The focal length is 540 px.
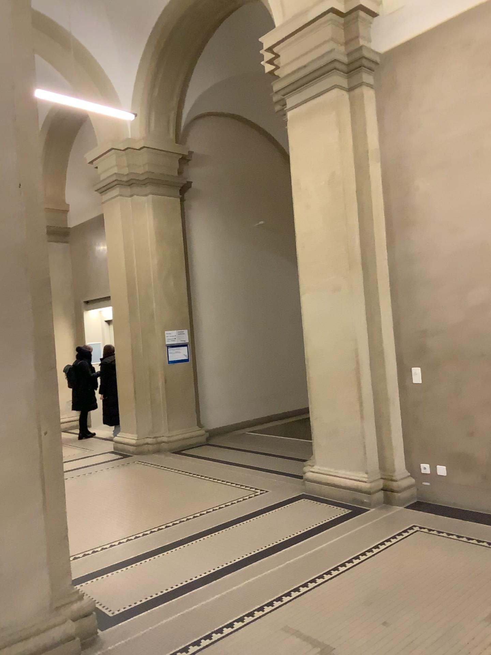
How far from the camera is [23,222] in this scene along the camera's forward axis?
2934 millimetres

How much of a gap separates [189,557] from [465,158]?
12.9ft

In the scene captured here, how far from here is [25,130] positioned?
3074 millimetres

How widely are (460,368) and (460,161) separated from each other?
1783 mm

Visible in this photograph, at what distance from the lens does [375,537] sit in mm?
4164

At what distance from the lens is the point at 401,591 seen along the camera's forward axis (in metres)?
3.32

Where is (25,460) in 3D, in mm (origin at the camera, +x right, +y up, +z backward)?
(-1154, -739, -2867)

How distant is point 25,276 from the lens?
9.66 ft

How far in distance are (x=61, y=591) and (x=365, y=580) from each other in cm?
186

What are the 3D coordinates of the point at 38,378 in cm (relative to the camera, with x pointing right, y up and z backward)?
(-113, -32, -298)

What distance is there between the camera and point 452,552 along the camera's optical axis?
381 cm

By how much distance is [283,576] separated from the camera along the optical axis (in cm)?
364

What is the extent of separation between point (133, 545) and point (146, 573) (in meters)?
0.57

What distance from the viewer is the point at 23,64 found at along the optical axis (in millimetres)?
3102

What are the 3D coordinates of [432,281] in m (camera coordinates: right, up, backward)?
(1.68, 0.35, -4.87)

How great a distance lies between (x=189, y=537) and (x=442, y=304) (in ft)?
9.66

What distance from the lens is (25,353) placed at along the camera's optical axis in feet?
9.53
